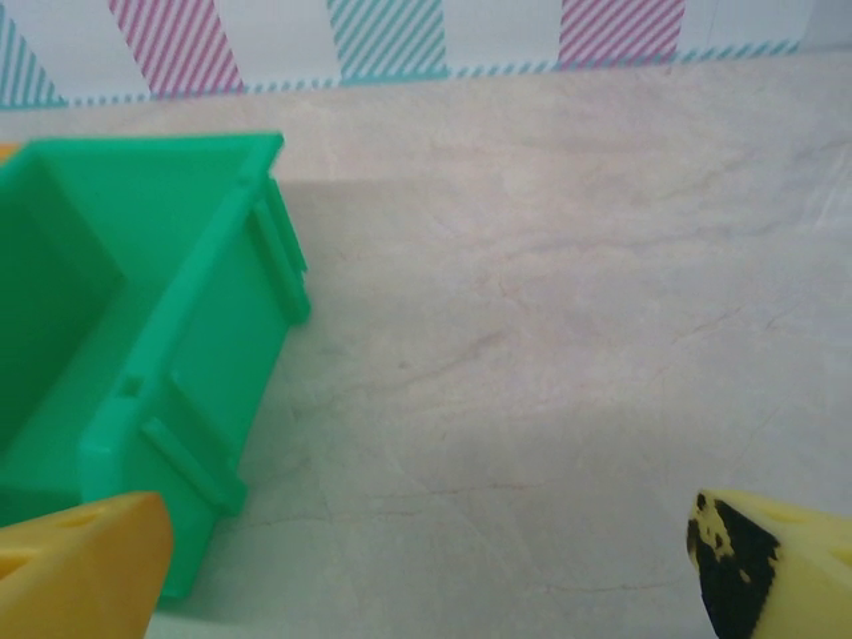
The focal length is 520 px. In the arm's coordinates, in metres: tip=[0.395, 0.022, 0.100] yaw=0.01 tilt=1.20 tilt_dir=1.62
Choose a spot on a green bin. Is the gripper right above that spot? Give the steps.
Green bin: at (152, 262)
Where the gripper would land: (455, 631)
Gap right in the image ≈ -0.144 m
Gap up in the image ≈ 0.160 m
Image right, in the arm's axes = (cos(yaw), sin(yaw)) = (cos(0.01), sin(0.01)) = (1.000, 0.010)
Image up, in the arm's axes = (-sin(yaw), cos(yaw)) = (-0.010, 1.000)
Move = gap right × image right + gap up × image up = -0.144 × (1.000, 0.010) + 0.160 × (-0.010, 1.000) = (-0.146, 0.159) m
New position = tip + move = (0.395, 0.022) + (-0.146, 0.159) = (0.249, 0.181) m
Length of the move = √((-0.146)² + 0.159²) = 0.216 m
Lined up (within 0.02 m)? 0.216 ≥ 0.02, so no
